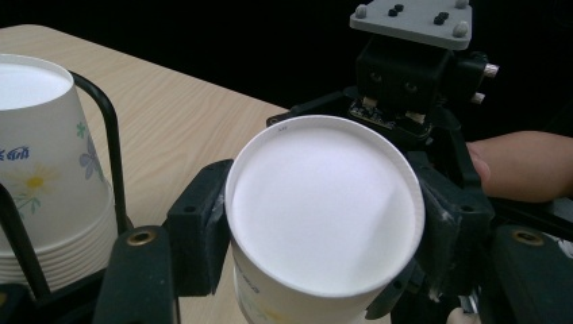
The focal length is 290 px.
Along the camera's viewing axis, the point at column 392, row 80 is 141 millimeters out.
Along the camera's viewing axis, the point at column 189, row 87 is 467 millimeters out.
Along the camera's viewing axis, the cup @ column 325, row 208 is 80 millimeters out.
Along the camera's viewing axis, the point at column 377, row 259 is 74 millimeters out.
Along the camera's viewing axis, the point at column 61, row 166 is 139 millimeters out.
